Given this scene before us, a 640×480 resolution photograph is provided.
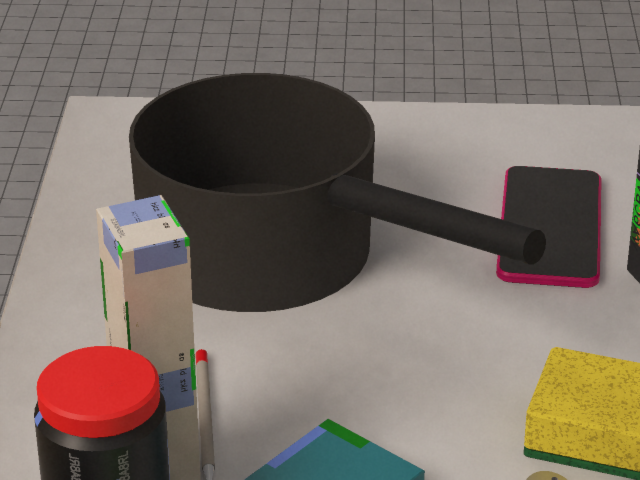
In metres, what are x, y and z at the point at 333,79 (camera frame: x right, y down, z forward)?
(0.025, -0.295, 3.504)

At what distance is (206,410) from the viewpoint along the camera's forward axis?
3.937ft

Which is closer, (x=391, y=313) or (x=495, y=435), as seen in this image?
(x=495, y=435)

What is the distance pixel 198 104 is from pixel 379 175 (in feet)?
0.51

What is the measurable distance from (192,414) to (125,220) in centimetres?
12.8

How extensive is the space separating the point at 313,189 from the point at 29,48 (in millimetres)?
2434

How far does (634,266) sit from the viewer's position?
4.367 ft

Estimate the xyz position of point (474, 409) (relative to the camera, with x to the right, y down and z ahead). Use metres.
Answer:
(0.098, 0.108, 1.213)

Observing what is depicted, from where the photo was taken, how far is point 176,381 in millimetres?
1089

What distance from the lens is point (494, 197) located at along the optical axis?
142.6cm

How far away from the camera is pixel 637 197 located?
4.285ft

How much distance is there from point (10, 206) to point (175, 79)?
50.0 centimetres

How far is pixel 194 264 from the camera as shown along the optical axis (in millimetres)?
1291

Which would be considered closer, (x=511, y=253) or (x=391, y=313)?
(x=511, y=253)

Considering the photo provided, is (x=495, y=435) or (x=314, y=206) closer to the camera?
(x=495, y=435)

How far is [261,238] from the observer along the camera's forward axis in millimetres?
1268

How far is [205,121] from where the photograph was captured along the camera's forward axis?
1397 mm
